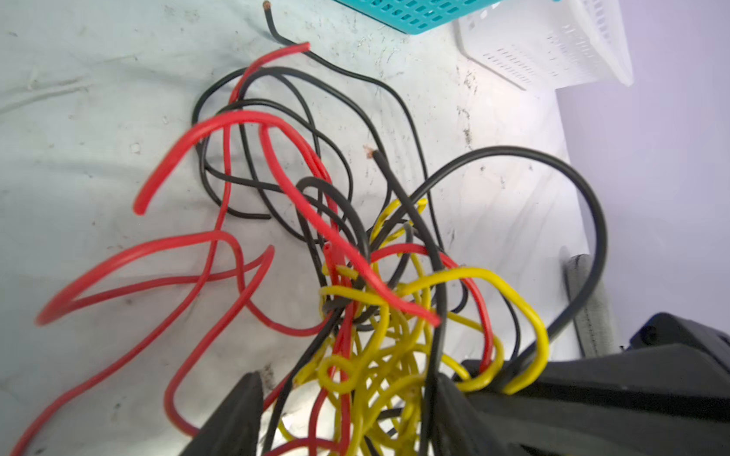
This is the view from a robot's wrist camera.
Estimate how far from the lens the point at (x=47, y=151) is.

0.099 m

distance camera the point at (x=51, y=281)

0.095 m

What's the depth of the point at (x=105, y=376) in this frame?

0.102 m

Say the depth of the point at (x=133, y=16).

0.122 m

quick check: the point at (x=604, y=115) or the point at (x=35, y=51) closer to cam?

the point at (x=35, y=51)

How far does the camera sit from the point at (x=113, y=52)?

0.116 m

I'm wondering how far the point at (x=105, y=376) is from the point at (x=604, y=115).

0.728 m

